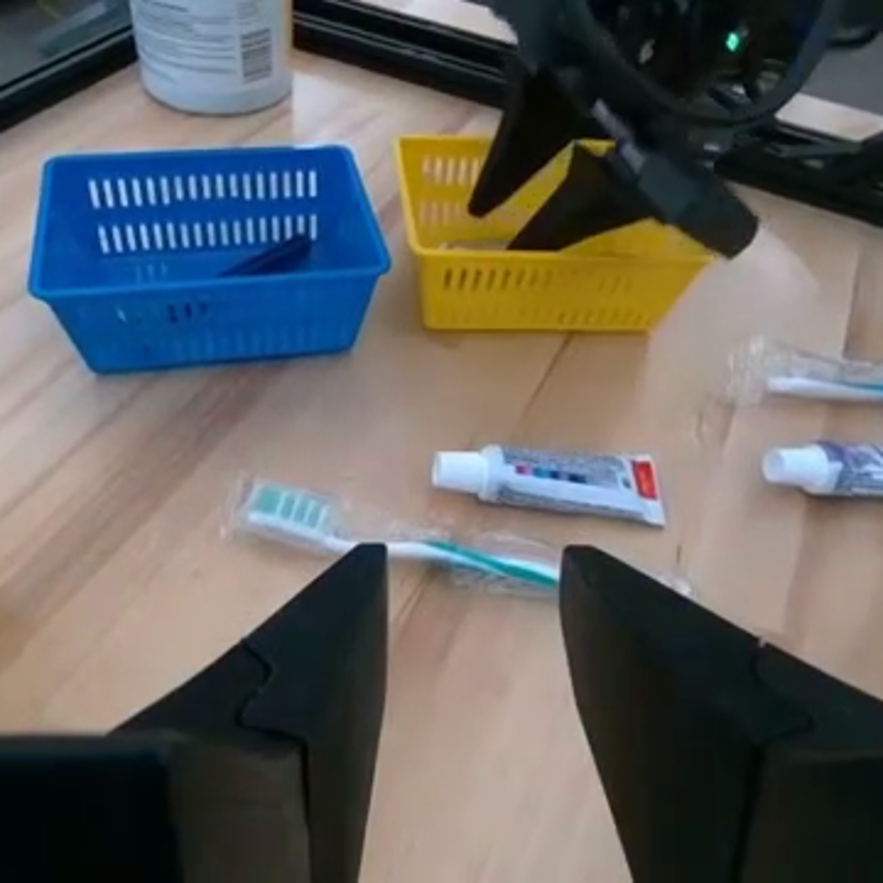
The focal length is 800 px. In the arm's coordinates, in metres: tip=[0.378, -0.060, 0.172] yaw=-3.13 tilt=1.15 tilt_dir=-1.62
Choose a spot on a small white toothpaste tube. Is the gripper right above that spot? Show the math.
Small white toothpaste tube: at (516, 477)
Where the gripper would land: below the image
Error right in the image ~ 0.054 m
Error up in the image ~ 0.161 m
Image right, in the arm's axes = (cos(yaw), sin(yaw)) = (cos(-3.13), sin(-3.13)) = (-1.000, -0.012)
Image up, in the arm's axes = (-sin(yaw), cos(yaw)) = (0.012, -1.000)
Move = error right * image right + error up * image up = 0.054 * (-1.000, -0.012) + 0.161 * (0.012, -1.000) = (-0.052, -0.162) m
Goal = tip + move = (0.378, -0.060) + (-0.052, -0.162) = (0.326, -0.222) m
Length of the move = sqrt((-0.052)**2 + (-0.162)**2) = 0.170 m
Lined up (within 0.02 m)? 0.170 >= 0.02, so no
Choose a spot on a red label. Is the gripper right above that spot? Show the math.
Red label: at (641, 467)
Where the gripper would land: below the image
Error right in the image ~ 0.115 m
Error up in the image ~ 0.183 m
Image right, in the arm's axes = (cos(yaw), sin(yaw)) = (cos(-3.13), sin(-3.13)) = (-1.000, -0.012)
Image up, in the arm's axes = (-sin(yaw), cos(yaw)) = (0.012, -1.000)
Move = error right * image right + error up * image up = 0.115 * (-1.000, -0.012) + 0.183 * (0.012, -1.000) = (-0.113, -0.184) m
Goal = tip + move = (0.378, -0.060) + (-0.113, -0.184) = (0.265, -0.244) m
Length of the move = sqrt((-0.113)**2 + (-0.184)**2) = 0.216 m
Lined up (within 0.02 m)? 0.216 >= 0.02, so no
